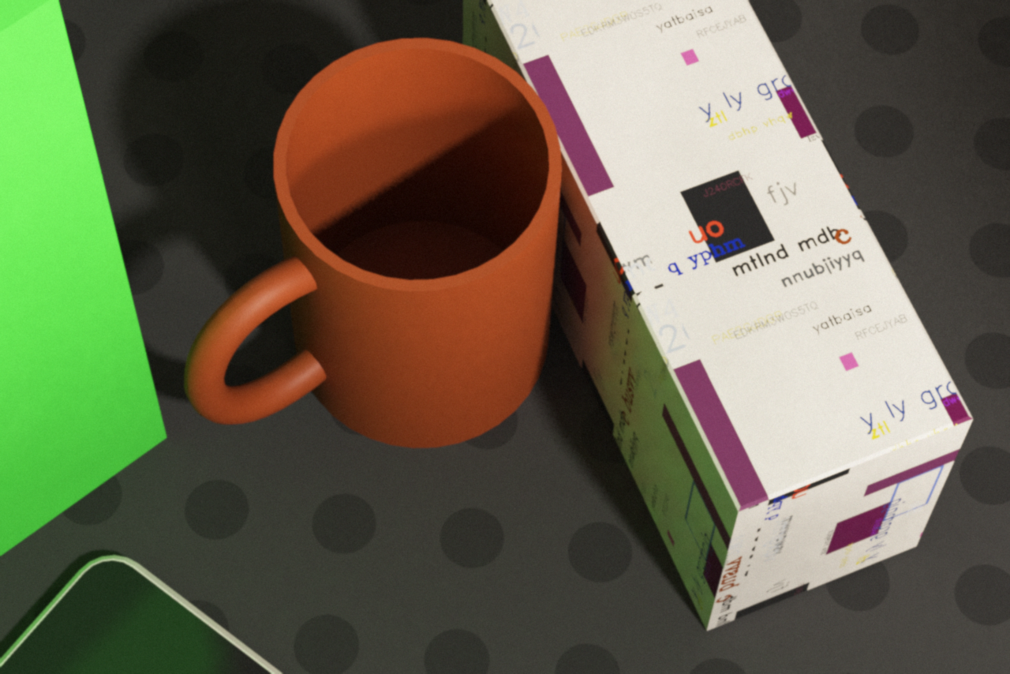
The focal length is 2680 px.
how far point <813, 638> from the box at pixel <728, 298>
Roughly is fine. 11 cm
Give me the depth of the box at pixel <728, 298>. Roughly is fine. 64 cm
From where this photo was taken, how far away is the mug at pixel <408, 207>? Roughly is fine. 73 cm
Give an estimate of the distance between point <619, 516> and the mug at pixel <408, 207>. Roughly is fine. 10 cm
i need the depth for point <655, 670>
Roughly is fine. 69 cm
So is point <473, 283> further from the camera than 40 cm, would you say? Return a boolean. true
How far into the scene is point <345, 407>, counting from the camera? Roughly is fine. 71 cm
